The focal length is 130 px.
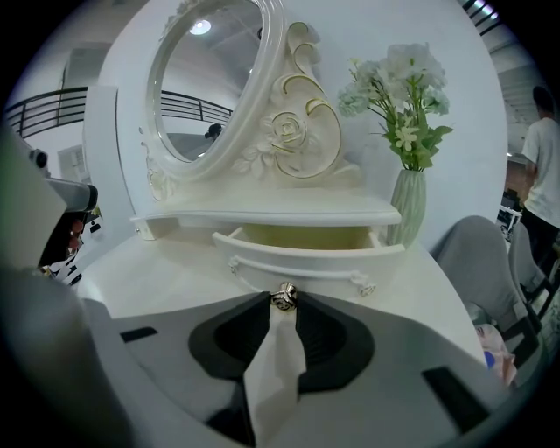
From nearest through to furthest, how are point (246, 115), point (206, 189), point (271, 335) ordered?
1. point (271, 335)
2. point (246, 115)
3. point (206, 189)

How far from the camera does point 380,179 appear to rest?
0.18m

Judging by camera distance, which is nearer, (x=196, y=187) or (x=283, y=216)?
(x=283, y=216)

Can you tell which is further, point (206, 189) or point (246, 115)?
point (206, 189)

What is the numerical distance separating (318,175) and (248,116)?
162 mm

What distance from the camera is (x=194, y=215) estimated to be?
0.19 meters

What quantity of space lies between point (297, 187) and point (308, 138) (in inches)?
3.37

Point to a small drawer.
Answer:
(303, 255)

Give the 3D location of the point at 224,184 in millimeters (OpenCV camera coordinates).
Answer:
(-132, -96, 285)

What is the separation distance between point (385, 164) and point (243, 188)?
10.45 inches

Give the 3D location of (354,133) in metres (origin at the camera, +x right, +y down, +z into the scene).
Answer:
(0.113, -0.142, 0.164)

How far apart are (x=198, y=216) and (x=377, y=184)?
29.0 centimetres

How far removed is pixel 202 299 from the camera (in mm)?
147

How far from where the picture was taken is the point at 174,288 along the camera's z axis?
0.16m

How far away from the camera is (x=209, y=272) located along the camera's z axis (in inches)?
7.57

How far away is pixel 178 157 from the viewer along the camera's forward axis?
0.32 metres

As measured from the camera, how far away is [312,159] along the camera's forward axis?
20.1 cm

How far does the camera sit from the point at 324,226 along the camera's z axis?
0.11m
